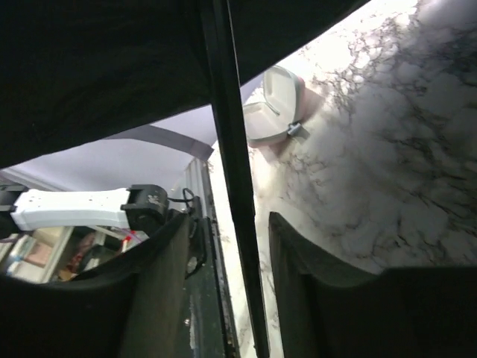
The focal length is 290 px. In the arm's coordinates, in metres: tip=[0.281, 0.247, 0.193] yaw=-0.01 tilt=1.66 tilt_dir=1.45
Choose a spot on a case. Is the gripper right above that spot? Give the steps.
Case: pixel (272, 119)
Where the gripper would land: (407, 314)
Gap right in the image ≈ -0.083 m
Gap up in the image ≈ 0.385 m
Image right, in the arm's axes = (cos(yaw), sin(yaw)) = (cos(-0.01), sin(-0.01)) = (1.000, -0.010)
Image up, in the arm's axes = (-sin(yaw), cos(yaw)) = (0.010, 1.000)
Move = gap right * image right + gap up * image up = -0.083 * (1.000, -0.010) + 0.385 * (0.010, 1.000) = (-0.079, 0.386) m
Goal = tip + move = (0.281, 0.247) + (-0.079, 0.386) = (0.202, 0.633) m
Length of the move = sqrt((-0.079)^2 + 0.386^2) = 0.394 m
Lined up (within 0.02 m)? 0.394 >= 0.02, so no
